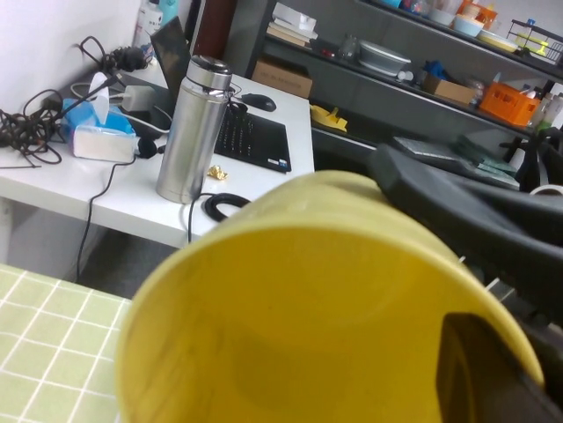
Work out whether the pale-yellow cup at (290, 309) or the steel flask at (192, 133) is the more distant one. My answer is the steel flask.
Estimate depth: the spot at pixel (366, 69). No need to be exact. 2.32 m or so.
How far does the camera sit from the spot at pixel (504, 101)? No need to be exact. The spot at pixel (504, 101) sits about 2.47 m away.
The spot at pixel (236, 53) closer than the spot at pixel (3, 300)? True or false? False
